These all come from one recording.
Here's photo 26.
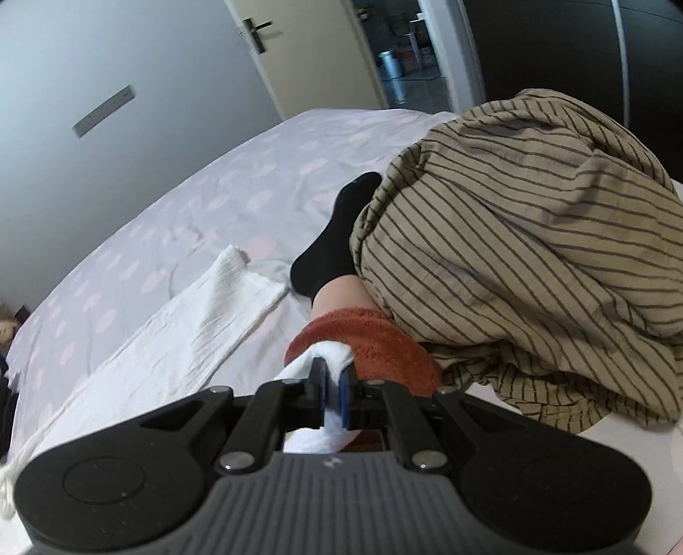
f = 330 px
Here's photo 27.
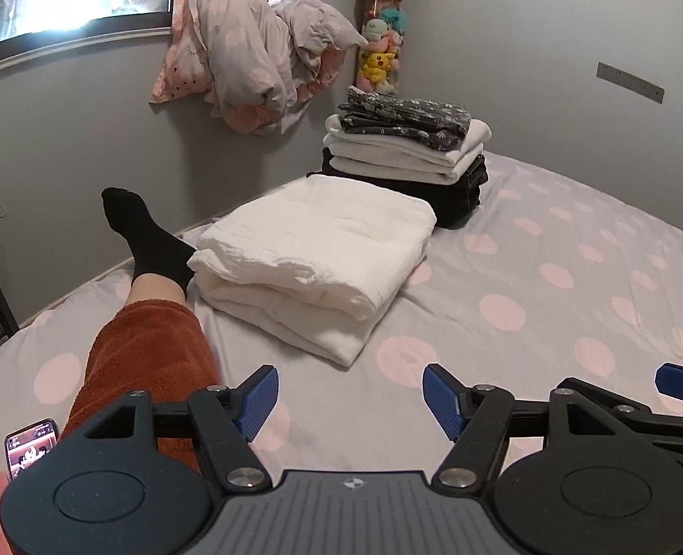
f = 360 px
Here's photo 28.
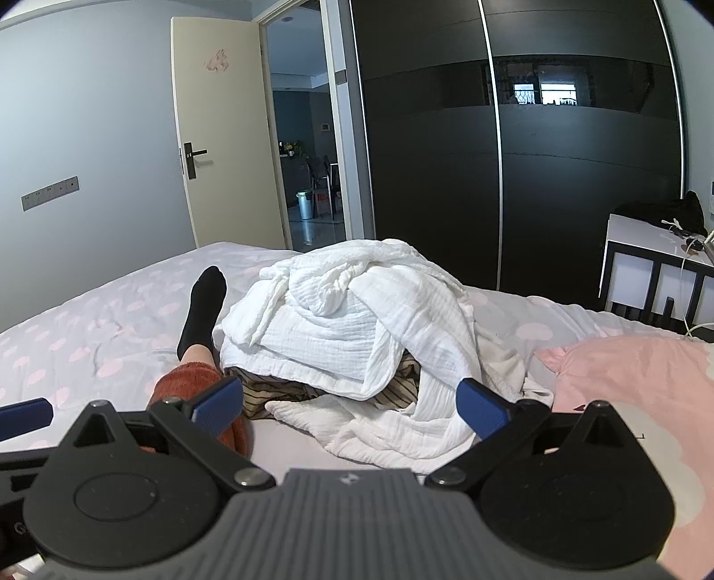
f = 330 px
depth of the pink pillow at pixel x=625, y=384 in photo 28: 32.8 cm
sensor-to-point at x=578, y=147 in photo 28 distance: 107.3 cm
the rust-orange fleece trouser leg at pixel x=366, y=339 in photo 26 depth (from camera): 25.3 cm
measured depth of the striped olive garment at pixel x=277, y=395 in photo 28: 43.4 cm
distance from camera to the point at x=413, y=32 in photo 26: 311.8 cm
